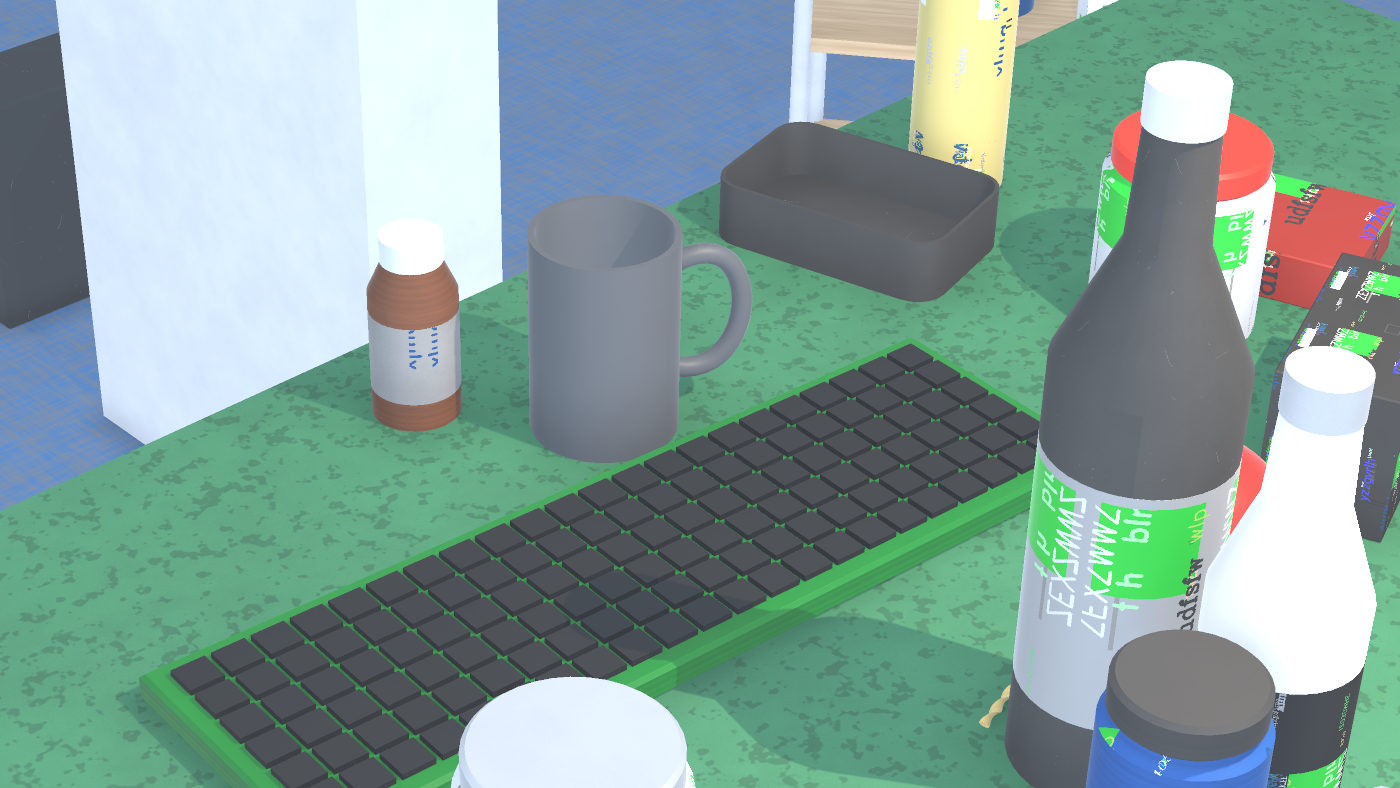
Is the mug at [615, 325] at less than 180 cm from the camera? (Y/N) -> Y
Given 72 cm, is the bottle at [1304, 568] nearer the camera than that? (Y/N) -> N
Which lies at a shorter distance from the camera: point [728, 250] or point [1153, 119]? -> Point [1153, 119]
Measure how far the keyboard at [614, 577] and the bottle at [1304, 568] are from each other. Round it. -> 34 cm
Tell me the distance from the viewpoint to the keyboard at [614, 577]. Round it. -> 115 cm
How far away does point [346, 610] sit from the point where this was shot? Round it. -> 113 cm
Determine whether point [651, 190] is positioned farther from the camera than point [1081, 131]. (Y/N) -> Y
